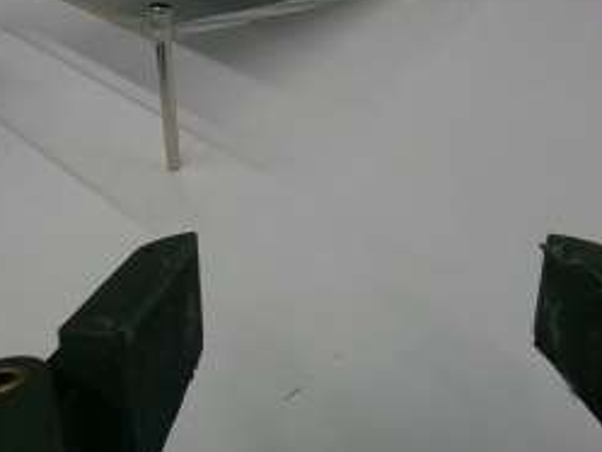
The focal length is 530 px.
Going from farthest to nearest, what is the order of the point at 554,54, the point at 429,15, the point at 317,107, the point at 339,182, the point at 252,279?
the point at 429,15
the point at 554,54
the point at 317,107
the point at 339,182
the point at 252,279

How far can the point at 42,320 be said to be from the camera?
187 mm

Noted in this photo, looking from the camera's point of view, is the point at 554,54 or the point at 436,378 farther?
the point at 554,54

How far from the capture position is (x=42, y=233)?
0.22 m

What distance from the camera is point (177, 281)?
3.37 inches

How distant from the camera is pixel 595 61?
0.30 metres

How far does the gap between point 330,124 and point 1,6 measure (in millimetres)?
272

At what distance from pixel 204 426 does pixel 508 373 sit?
0.10 metres

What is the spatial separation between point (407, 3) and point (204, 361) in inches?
11.55

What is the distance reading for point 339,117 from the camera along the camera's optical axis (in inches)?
10.61

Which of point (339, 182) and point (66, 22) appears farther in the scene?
point (66, 22)

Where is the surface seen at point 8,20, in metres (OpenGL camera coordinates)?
(-0.195, 0.138, -0.361)

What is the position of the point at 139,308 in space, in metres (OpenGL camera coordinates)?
(-0.022, -0.011, -0.074)

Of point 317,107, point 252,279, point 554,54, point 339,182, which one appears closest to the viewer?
point 252,279

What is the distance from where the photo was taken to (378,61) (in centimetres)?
30.8

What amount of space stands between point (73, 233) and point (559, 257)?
0.19 metres

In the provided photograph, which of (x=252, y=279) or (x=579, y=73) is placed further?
(x=579, y=73)

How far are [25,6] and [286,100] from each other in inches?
8.89

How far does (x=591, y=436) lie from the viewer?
5.91 inches

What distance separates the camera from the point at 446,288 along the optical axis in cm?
19.1

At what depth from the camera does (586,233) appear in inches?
8.16

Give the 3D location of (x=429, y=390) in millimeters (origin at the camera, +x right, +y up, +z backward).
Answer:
(40, -52, -162)

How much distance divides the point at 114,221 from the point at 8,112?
0.372 feet
